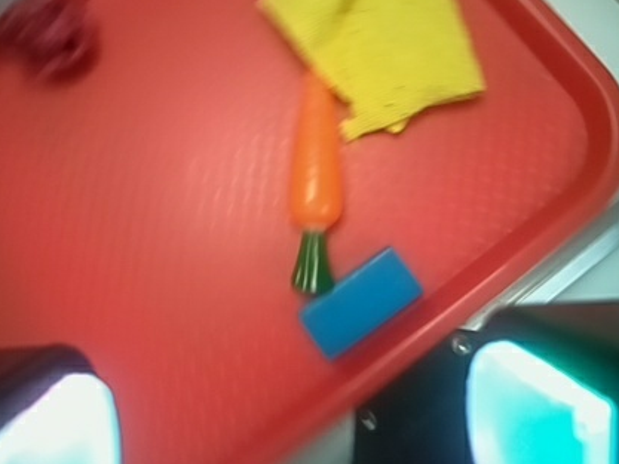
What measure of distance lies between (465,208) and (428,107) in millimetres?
58

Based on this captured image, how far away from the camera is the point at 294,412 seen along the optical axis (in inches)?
10.05

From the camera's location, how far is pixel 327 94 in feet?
0.848

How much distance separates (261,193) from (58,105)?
13.6 centimetres

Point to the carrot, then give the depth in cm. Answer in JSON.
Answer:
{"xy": [318, 174], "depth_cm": 24.9}

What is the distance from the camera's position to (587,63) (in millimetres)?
252

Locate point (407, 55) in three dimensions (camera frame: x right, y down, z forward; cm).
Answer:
(5.2, -9.2, 25.2)

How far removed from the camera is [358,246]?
26.6 centimetres

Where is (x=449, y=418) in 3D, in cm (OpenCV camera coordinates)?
(6.7, 9.0, 23.9)

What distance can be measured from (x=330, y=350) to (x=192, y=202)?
0.110m

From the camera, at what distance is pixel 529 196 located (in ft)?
0.862

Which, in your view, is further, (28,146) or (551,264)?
(28,146)

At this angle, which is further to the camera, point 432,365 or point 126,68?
point 126,68

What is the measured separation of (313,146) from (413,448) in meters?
0.158

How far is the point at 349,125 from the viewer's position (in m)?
0.263

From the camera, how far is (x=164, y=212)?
27.4cm

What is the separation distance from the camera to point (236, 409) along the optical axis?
264 mm
